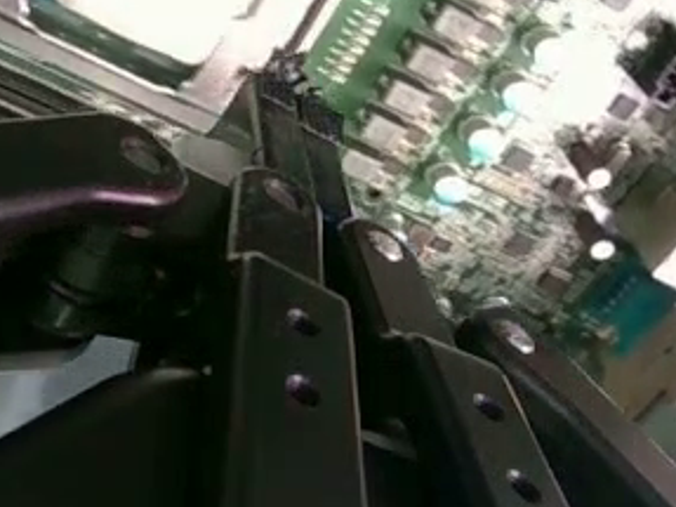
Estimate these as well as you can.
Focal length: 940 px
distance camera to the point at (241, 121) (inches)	6
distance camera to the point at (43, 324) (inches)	4
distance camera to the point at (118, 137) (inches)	4
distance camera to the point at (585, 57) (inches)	9
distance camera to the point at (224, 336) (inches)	4
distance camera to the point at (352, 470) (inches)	3
